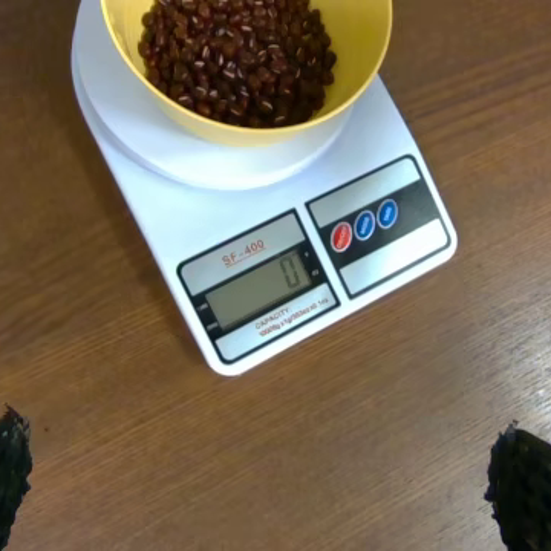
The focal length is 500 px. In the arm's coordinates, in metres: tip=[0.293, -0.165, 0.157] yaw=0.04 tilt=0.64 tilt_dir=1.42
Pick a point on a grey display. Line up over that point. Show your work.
Grey display: pixel (276, 280)
Going straight down, the gripper lands at: (222, 394)
Error right in the image ~ 0.025 m
Error up in the image ~ 0.057 m
Image right, in the arm's axes = (cos(yaw), sin(yaw)) = (cos(0.04), sin(0.04)) = (0.999, 0.040)
Image up, in the arm's axes = (-sin(yaw), cos(yaw)) = (-0.040, 0.999)
Move = error right * image right + error up * image up = 0.025 * (0.999, 0.040) + 0.057 * (-0.040, 0.999) = (0.023, 0.058) m
Goal = tip + move = (0.293, -0.165) + (0.023, 0.058) = (0.316, -0.107) m
Distance to move = sqrt(0.023**2 + 0.058**2) = 0.062 m
Lined up before moving (within 0.02 m)? 0.062 >= 0.02, so no
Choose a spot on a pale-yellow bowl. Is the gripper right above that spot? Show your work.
Pale-yellow bowl: pixel (365, 35)
Going straight down, the gripper lands at: (222, 394)
Error right in the image ~ 0.058 m
Error up in the image ~ 0.162 m
Image right, in the arm's axes = (cos(yaw), sin(yaw)) = (cos(0.04), sin(0.04)) = (0.999, 0.040)
Image up, in the arm's axes = (-sin(yaw), cos(yaw)) = (-0.040, 0.999)
Move = error right * image right + error up * image up = 0.058 * (0.999, 0.040) + 0.162 * (-0.040, 0.999) = (0.051, 0.164) m
Goal = tip + move = (0.293, -0.165) + (0.051, 0.164) = (0.344, -0.001) m
Distance to move = sqrt(0.051**2 + 0.164**2) = 0.172 m
Lined up (within 0.02 m)? 0.172 >= 0.02, so no
